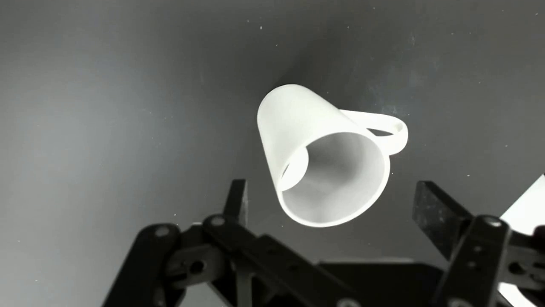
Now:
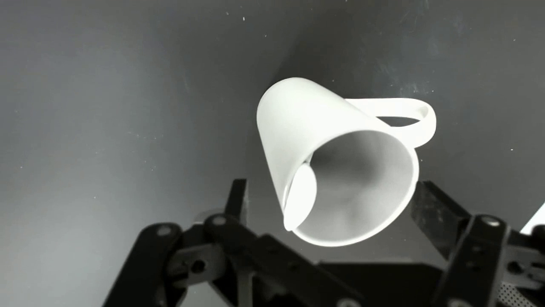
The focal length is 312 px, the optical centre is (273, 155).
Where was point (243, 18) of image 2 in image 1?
[260, 27]
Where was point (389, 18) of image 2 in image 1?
[380, 47]
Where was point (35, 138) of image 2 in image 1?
[58, 103]
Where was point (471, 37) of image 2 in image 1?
[445, 73]
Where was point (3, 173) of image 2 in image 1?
[22, 131]
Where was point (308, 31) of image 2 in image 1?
[312, 47]
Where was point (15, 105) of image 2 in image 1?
[47, 72]
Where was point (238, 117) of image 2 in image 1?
[241, 112]
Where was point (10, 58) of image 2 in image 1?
[53, 30]
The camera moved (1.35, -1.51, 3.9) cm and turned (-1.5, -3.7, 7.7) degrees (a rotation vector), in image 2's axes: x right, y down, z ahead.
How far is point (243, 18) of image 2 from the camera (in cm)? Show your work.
Match in image 1: (260, 27)
Lens distortion: small
Without the rotation = (260, 27) rotated by (1.5, 3.7, -7.7) degrees = (262, 19)
Disparity in x = 262 - 243 = 19 px
Pixels from centre = 262 - 273 = -11 px
Depth = (focal length * move right - pixels from centre * move ahead) / disparity = (312 * 1.35 - (-11) * 3.9) / 19 = (421.2 - (-42.9)) / 19 = 464.1 / 19 = 24.4 cm
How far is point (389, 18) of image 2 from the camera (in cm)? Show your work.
Match in image 1: (380, 47)
Lens distortion: small
Without the rotation = (380, 47) rotated by (1.5, 3.7, -7.7) degrees = (388, 20)
Disparity in y = 20 - 18 = 2 px, too small to triangulate
Depth: about 27.4 cm
